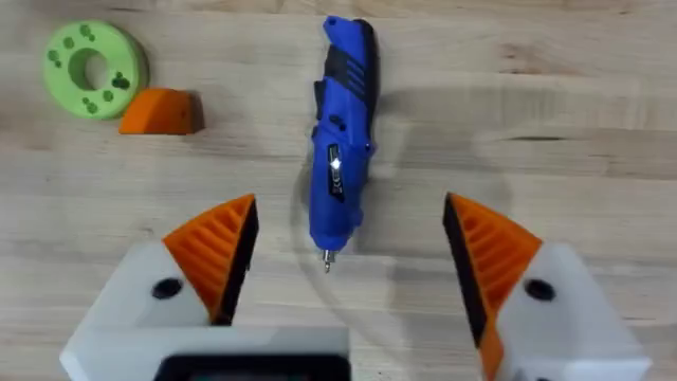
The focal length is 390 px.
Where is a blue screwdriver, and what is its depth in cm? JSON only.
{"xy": [341, 149], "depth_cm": 32.9}
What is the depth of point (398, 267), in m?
0.383
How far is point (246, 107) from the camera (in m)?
0.369
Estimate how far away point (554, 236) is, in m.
0.374
